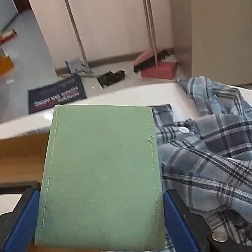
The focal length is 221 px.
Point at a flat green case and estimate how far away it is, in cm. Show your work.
Pixel: (101, 171)
Opposite edges: (43, 177), (161, 179)
Size in pixels = sqrt((161 - 43)^2 + (179 - 177)^2) = 118 px
Actual size: about 6.8 cm
Depth = focal length * actual size / size in pixels = 221 * 6.8 / 118 = 12.7 cm
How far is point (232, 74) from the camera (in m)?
1.17
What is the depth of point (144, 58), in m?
1.38
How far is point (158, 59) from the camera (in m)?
1.43
